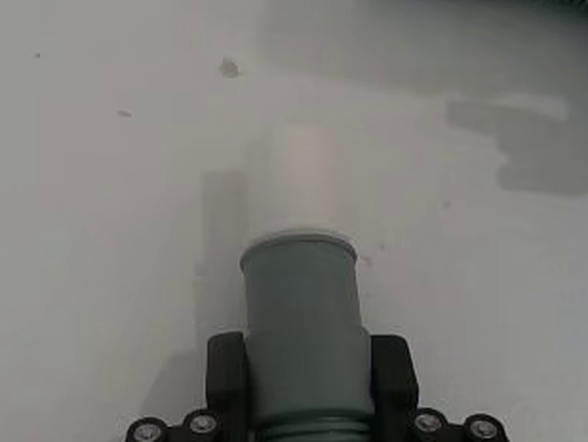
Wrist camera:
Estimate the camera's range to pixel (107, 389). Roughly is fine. 16cm
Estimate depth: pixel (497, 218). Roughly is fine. 19cm
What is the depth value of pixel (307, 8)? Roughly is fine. 21cm
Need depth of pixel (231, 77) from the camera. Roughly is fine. 20cm
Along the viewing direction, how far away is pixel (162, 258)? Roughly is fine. 18cm
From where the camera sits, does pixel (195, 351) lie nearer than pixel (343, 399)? nope
